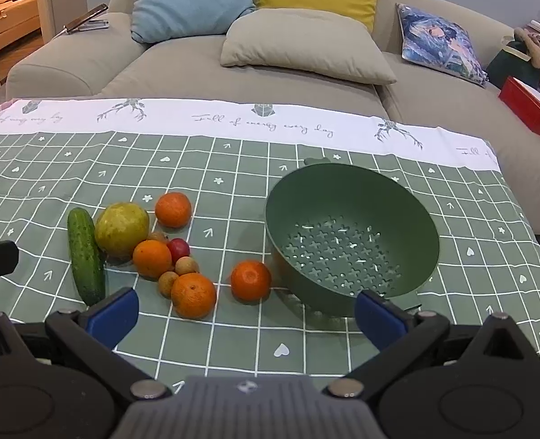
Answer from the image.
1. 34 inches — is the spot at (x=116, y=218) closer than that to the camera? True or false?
true
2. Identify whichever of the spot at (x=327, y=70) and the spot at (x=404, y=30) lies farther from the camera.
the spot at (x=404, y=30)
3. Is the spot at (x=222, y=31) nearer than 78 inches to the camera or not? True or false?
true
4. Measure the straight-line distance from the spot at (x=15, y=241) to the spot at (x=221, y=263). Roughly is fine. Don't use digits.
eleven inches
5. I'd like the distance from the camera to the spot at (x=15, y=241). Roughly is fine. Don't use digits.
fourteen inches
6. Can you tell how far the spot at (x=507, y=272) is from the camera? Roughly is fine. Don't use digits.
sixteen inches
